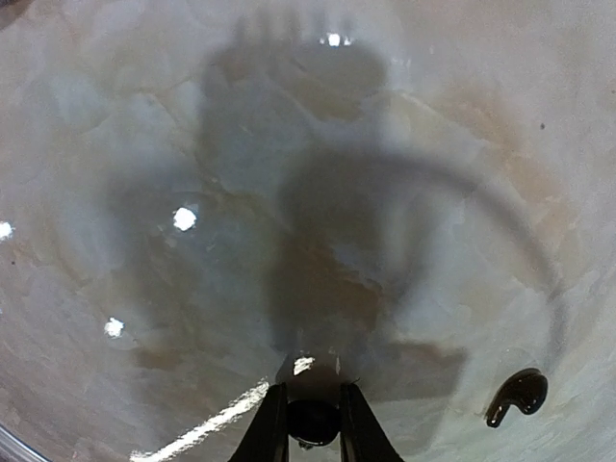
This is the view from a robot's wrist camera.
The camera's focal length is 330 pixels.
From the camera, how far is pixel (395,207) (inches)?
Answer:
2.7
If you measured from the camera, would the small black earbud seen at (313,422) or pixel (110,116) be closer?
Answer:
pixel (110,116)
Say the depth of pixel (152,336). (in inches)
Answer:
3.4
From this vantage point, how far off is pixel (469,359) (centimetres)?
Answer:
8.9
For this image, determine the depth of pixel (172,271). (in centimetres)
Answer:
7.7
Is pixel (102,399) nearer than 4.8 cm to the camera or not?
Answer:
no
